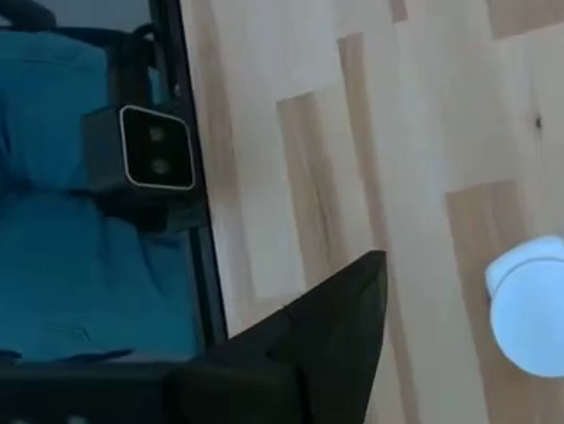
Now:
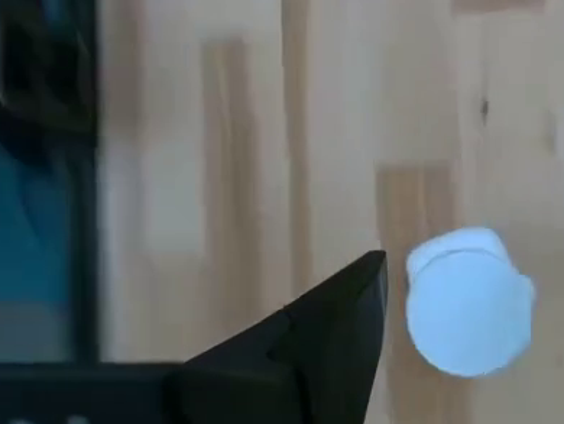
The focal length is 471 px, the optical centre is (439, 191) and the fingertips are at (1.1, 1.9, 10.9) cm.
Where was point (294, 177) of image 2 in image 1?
[372, 214]
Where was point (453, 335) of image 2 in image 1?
[534, 340]
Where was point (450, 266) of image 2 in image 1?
[524, 276]
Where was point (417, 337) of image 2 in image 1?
[503, 345]
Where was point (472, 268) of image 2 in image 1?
[544, 275]
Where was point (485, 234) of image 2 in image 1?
[554, 242]
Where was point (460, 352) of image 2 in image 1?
[543, 356]
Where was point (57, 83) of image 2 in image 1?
[169, 158]
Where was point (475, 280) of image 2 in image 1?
[548, 286]
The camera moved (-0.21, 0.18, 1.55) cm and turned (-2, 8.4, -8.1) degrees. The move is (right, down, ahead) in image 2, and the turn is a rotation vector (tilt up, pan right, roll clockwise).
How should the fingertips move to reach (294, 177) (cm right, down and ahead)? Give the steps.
Match in image 1: (372, 214)
Lens distortion: small
With the camera's turn undone = (372, 214) rotated by (2, -8.4, 8.1) degrees = (298, 183)
Shift in y = 183 − 177 = 6 px, too small to triangulate
Depth by eye ≈ 23.4 cm
Right of the camera = (x − centre x) × depth / focal length = (294 − 439) × 23.4 / 471 = -7.2 cm
Down from the camera = (y − centre y) × depth / focal length = (177 − 191) × 23.4 / 471 = -0.7 cm
Offset = (right, down, depth) − fingertips = (-7.2, -0.7, 23.4) − (1.1, 1.9, 10.9) = (-8.3, -2.6, 12.5) cm
Is that point where the fingertips would close? no
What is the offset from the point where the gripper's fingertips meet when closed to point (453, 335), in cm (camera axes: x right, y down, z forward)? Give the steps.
Match in image 1: (534, 340)
Lens distortion: small, but there's too little parallax to triangulate reliably
Depth by eye ≈ 14.6 cm
Right of the camera = (x − centre x) × depth / focal length = (453 − 439) × 14.6 / 471 = 0.4 cm
Down from the camera = (y − centre y) × depth / focal length = (335 − 191) × 14.6 / 471 = 4.5 cm
Offset = (right, down, depth) − fingertips = (0.4, 4.5, 14.6) − (1.1, 1.9, 10.9) = (-0.7, 2.6, 3.7) cm
Is that point where the fingertips would close? no
